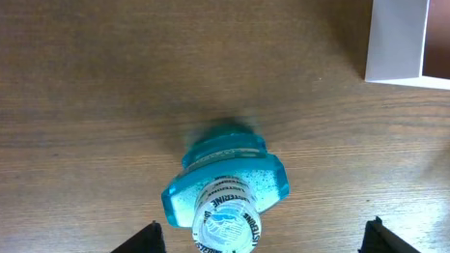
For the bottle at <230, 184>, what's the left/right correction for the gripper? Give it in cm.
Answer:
left 1.7
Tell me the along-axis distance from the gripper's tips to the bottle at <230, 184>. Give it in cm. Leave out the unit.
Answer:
5.6
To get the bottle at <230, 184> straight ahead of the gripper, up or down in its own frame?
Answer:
down
